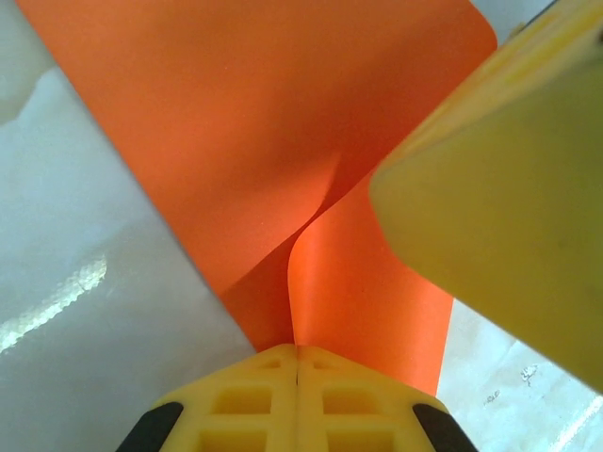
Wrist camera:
Point (116,229) — depth? In centimetres, please. -> 8.0 centimetres
What's the spatial distance between point (366,181) and point (359,190)? In centimetres, please. -> 0.3 centimetres
For point (170,115) and point (529,433), which is farther from the camera? -> point (529,433)
How far into the scene is point (366,181), counting from the camera? In centimetres, please. -> 9.7 centimetres
